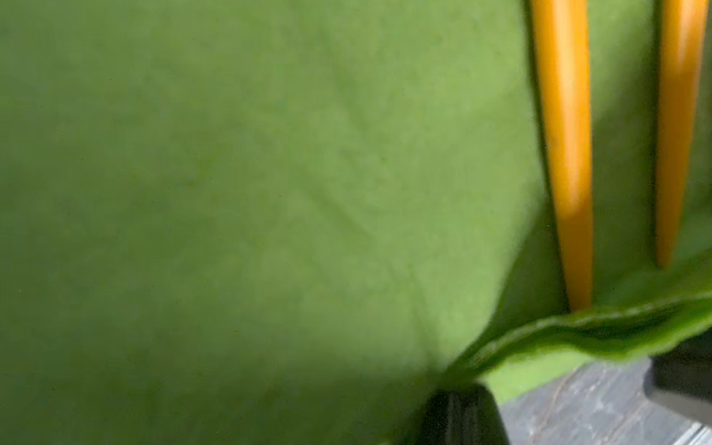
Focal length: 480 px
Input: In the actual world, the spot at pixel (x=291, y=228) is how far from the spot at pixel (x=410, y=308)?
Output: 2.6 cm
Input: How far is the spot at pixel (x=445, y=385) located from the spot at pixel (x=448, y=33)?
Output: 6.0 cm
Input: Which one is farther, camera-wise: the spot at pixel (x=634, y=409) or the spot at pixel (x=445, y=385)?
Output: the spot at pixel (x=634, y=409)
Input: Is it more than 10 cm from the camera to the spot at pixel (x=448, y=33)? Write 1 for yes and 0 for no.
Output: 0
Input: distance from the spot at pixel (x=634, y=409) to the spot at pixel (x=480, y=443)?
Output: 9.6 cm
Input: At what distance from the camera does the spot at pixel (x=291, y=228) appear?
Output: 6.4 cm
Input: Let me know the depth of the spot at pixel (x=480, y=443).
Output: 8.0 cm
